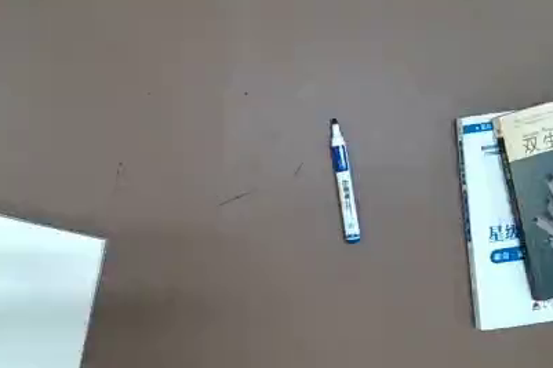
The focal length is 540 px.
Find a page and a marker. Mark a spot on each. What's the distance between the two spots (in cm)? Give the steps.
Page: at (26, 290), depth ~ 57.8 cm
Marker: at (337, 142), depth ~ 57.6 cm
Difference in the image plane ~ 37.2 cm
Depth difference = 57.8 - 57.6 = 0.2 cm
Total distance = sqrt(difference in the image plane**2 + depth difference**2) = sqrt(37.2**2 + 0.2**2) = 37.2 cm
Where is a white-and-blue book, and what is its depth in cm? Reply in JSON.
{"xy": [505, 303], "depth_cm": 59.8}
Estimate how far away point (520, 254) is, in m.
0.592
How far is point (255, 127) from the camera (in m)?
0.581
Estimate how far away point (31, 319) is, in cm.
58.2
